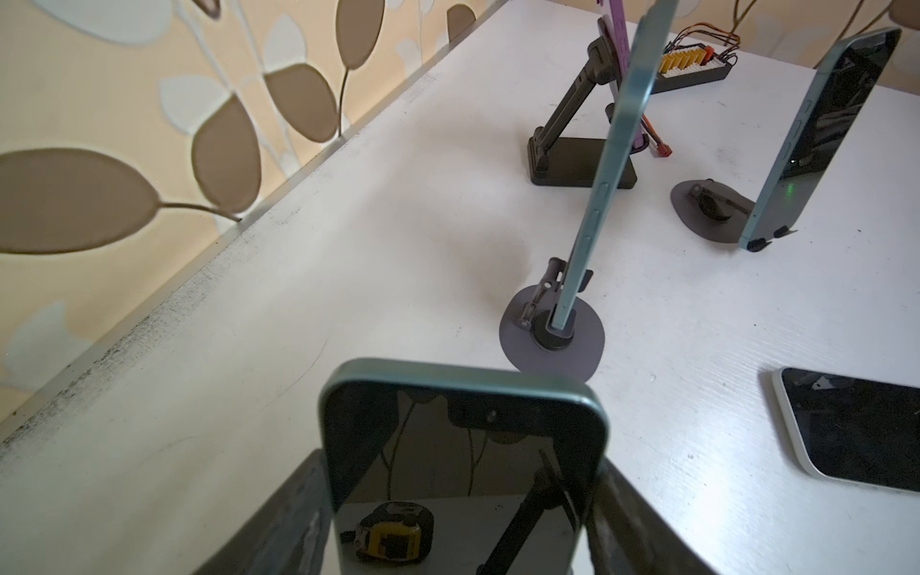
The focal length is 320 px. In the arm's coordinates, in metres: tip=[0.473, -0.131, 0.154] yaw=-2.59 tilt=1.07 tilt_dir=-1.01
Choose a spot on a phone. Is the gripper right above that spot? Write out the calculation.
Phone: pixel (463, 437)
Where the gripper would land: (456, 472)
Error right in the picture ≈ 0.003 m
Error up in the picture ≈ 0.004 m
Picture right, in the arm's axes = (cos(yaw), sin(yaw)) = (cos(-2.59), sin(-2.59)) = (-0.852, -0.524)
Picture up, in the arm's axes = (-sin(yaw), cos(yaw)) = (0.524, -0.852)
Move = error right × picture right + error up × picture up = 0.003 × (-0.852, -0.524) + 0.004 × (0.524, -0.852) = (0.000, -0.005) m
New position = tip + move = (0.473, -0.131) + (0.000, -0.005) = (0.473, -0.136) m
Length of the move = √(0.000² + (-0.005)²) = 0.005 m
Lined up (within 0.02 m)? 0.005 < 0.02, so yes
